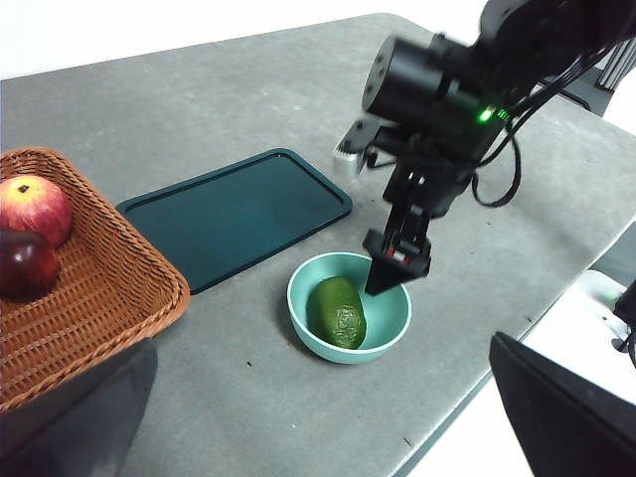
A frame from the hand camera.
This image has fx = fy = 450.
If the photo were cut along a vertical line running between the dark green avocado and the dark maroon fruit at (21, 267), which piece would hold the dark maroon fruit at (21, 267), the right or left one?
Left.

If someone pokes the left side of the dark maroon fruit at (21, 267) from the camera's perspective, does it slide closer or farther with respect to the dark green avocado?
Closer.

